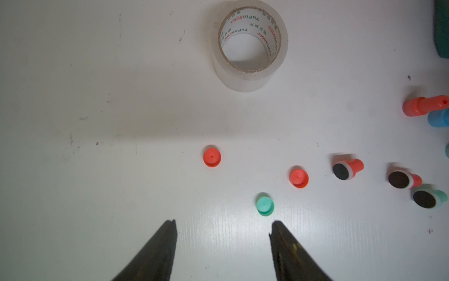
> Would the tool's pointing direction hit within 24 mm of the red cap @ (212, 156)?
A) No B) Yes
A) No
> What is the projected distance from the fingertips to the red cap @ (212, 156) along the approach direction?
A) 136 mm B) 282 mm
A) 136 mm
> Project the fingertip-to-small green cap @ (264, 203) vector onto the approach axis: how long is it?
A) 217 mm B) 107 mm C) 442 mm D) 899 mm
B) 107 mm
> Does the small green cap @ (264, 203) lie left or right of the jaws?
A) left B) right
B) right
